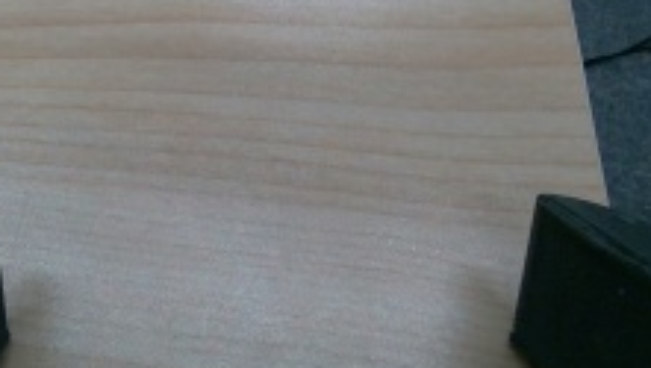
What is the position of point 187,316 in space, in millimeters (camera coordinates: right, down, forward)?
(-22, 21, 100)

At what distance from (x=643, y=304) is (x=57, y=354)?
78mm

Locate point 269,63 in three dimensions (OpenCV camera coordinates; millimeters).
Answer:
(-11, -24, 127)

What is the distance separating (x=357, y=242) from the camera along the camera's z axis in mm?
111

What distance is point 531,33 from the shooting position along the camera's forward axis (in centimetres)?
14.0

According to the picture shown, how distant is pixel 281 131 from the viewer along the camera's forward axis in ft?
0.392

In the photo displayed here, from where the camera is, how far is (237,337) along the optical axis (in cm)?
10.0

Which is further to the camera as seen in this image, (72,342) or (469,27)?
(469,27)

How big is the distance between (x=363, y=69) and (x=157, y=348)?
67 millimetres

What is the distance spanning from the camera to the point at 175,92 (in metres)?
0.120

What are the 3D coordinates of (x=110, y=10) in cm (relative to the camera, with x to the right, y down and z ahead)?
(-4.4, -3.6, 12.7)

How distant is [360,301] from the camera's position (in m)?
0.106

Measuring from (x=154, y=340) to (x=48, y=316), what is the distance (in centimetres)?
1.8

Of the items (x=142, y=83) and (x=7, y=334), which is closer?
(x=7, y=334)

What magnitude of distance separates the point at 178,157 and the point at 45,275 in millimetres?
31

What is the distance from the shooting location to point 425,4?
0.459 feet

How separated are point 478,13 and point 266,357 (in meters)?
0.085

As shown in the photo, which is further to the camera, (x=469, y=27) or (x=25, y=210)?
(x=469, y=27)

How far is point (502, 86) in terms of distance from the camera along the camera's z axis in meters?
0.132

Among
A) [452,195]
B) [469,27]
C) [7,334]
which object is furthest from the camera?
[469,27]

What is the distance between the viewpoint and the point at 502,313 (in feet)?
0.357

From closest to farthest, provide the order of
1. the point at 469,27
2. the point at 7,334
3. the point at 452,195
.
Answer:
the point at 7,334
the point at 452,195
the point at 469,27

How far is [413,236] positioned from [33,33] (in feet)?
0.275
